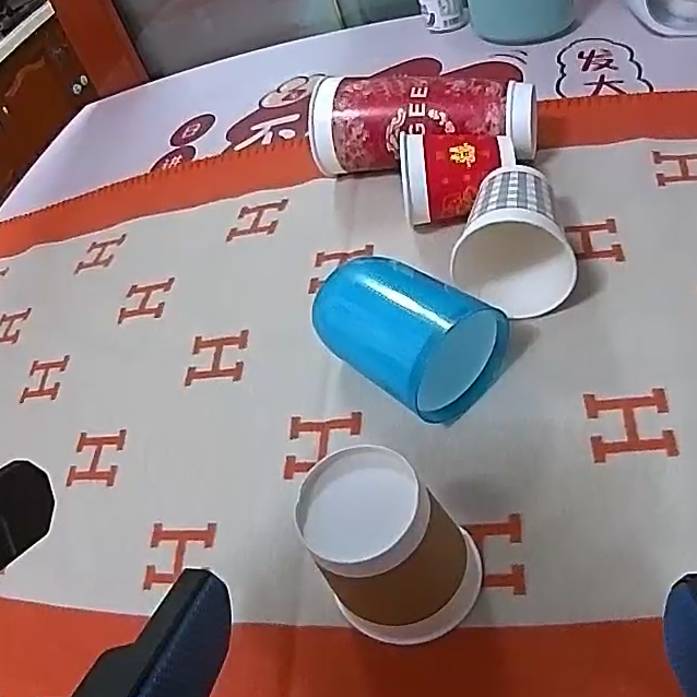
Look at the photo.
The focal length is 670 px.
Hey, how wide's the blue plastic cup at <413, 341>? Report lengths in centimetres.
7.0cm.
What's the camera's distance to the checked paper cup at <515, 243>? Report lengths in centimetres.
39.4cm.
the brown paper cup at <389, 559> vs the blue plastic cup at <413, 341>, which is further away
The blue plastic cup.
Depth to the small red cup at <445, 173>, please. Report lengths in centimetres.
44.4cm.
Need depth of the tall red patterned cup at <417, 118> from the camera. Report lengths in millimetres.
481mm.
